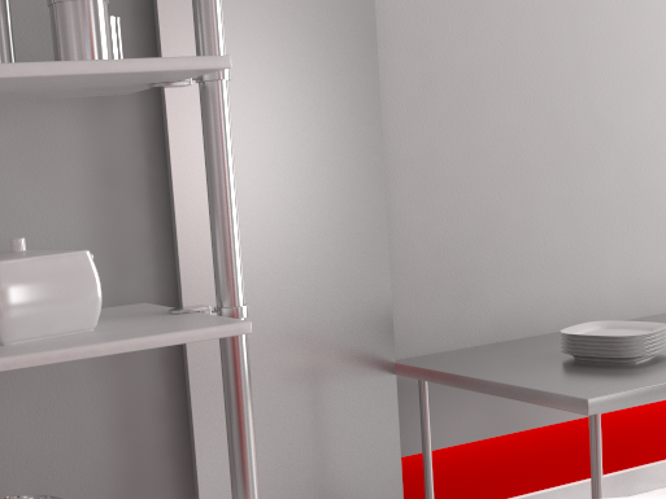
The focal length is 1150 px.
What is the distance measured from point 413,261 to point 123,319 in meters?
1.01

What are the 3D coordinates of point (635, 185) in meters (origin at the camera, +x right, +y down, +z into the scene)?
(0.89, -0.18, 3.58)

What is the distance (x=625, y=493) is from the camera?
4.01m

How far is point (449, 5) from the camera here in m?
3.20

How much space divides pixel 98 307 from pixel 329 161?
88cm

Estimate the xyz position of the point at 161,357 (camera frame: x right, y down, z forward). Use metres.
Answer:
(-0.42, 0.26, 2.77)

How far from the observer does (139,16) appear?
272cm

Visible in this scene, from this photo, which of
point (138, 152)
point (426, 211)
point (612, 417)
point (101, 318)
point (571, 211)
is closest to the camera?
point (101, 318)

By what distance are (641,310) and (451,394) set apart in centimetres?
74

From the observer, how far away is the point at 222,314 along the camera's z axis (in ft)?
8.15

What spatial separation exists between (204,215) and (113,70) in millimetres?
717

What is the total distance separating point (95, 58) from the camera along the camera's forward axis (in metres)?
2.13

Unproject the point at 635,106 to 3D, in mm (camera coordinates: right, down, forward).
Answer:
(884, -415, 3568)

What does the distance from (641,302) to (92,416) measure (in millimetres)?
1784

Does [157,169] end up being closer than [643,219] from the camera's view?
Yes

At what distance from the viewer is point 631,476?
402 cm

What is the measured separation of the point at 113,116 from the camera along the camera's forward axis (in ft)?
8.82

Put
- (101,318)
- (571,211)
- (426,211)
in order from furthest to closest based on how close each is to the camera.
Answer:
(571,211) → (426,211) → (101,318)

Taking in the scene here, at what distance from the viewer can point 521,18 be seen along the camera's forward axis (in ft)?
10.9

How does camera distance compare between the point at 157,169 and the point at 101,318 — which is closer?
the point at 101,318

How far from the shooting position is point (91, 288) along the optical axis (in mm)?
2232

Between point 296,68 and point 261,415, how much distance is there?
33.9 inches

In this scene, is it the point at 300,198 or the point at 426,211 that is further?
the point at 426,211
